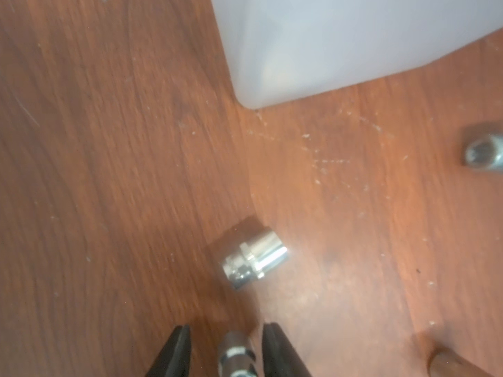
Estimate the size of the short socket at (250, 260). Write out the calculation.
Real span ≈ 2.6 cm
Edge pixels: (227, 277), (280, 240)
Apparent span = √((280 - 227)² + (277 - 240)²) = 65 px
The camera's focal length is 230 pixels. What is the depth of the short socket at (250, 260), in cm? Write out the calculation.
Depth = focal length · real span / apparent span = 230 · 2.6 / 65 = 9.2 cm
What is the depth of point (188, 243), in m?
0.10
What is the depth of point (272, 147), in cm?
10.8
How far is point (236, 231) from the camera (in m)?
0.11
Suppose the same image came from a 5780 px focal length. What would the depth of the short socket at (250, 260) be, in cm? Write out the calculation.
Depth = focal length · real span / apparent span = 5780 · 2.6 / 65 = 231.2 cm
